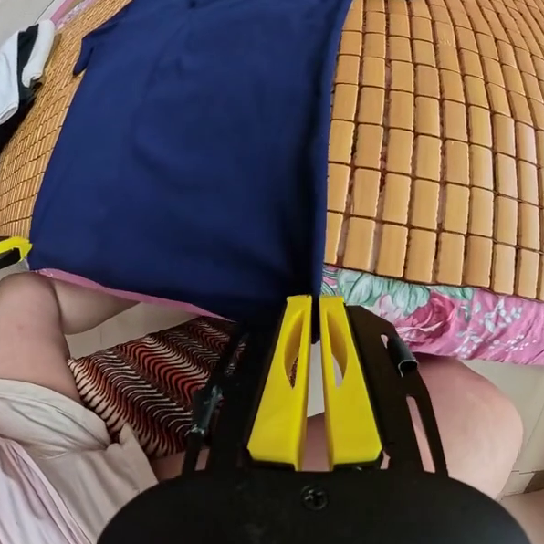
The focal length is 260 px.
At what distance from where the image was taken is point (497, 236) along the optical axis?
0.135 metres

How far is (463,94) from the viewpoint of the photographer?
0.461 ft

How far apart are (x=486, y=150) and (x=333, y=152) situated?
0.390 ft

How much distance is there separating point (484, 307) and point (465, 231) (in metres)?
0.056

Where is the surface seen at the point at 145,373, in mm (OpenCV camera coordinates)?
(-196, 147, 350)

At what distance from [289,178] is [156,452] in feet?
1.007

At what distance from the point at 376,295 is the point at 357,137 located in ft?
0.382

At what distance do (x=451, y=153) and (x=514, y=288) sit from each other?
0.109 metres

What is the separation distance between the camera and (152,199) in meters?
0.214

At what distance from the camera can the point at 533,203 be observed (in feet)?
0.406

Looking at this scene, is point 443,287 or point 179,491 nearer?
point 179,491

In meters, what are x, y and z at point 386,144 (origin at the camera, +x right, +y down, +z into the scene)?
(0.079, -0.094, 0.162)

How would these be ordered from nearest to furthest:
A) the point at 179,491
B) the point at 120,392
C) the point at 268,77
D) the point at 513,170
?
the point at 179,491 < the point at 513,170 < the point at 268,77 < the point at 120,392

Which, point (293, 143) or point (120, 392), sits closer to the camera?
point (293, 143)

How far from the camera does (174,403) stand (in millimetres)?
310

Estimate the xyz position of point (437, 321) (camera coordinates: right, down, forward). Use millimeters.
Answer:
(117, 34, 155)

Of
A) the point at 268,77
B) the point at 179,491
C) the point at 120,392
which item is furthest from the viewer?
the point at 120,392

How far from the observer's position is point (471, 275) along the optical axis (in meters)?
0.141

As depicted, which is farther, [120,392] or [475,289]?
[120,392]

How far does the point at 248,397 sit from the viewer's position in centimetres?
7.0

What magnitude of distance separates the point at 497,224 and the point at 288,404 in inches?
7.24

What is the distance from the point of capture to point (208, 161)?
7.75 inches

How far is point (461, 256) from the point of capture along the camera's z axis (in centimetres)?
14.4
